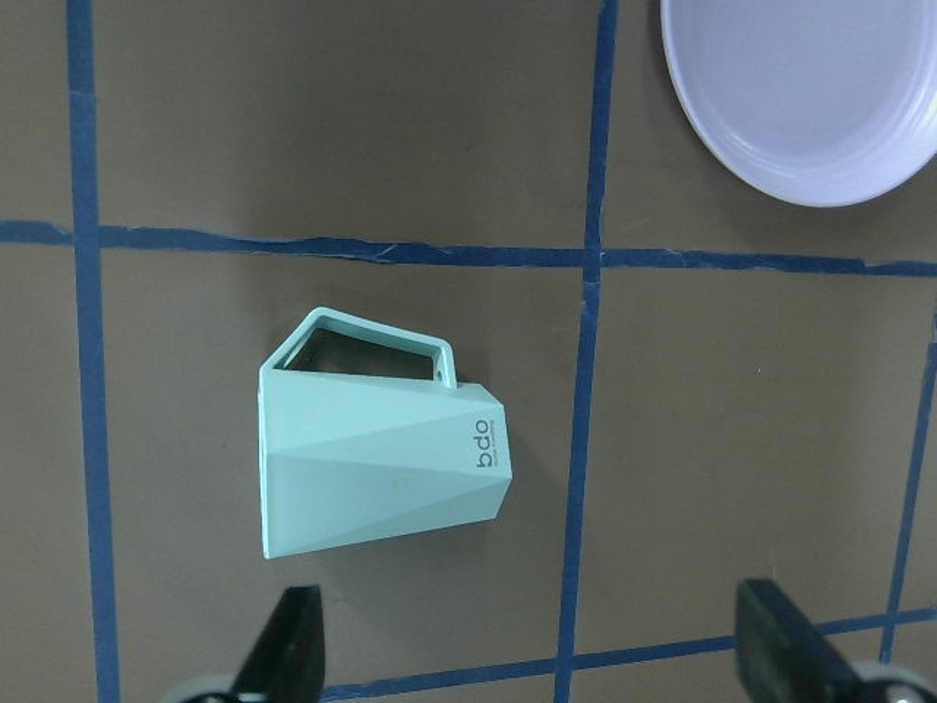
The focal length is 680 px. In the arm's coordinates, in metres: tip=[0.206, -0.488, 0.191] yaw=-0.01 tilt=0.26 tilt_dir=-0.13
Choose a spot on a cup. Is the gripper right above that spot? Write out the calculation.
Cup: at (375, 460)
Where the gripper would land: (423, 449)
Error right in the picture ≈ -0.020 m
Error up in the picture ≈ -0.001 m
Picture right, in the arm's axes = (cos(yaw), sin(yaw)) = (cos(-0.01), sin(-0.01)) = (1.000, -0.010)
Picture up, in the arm's axes = (-sin(yaw), cos(yaw)) = (0.010, 1.000)
Move = error right × picture right + error up × picture up = -0.020 × (1.000, -0.010) + (-0.001) × (0.010, 1.000) = (-0.020, -0.001) m
Goal = tip + move = (0.206, -0.488) + (-0.020, -0.001) = (0.186, -0.489) m
Length of the move = √((-0.020)² + (-0.001)²) = 0.02002 m
Lined up (within 0.02 m)? 0.02002 ≥ 0.02, so no
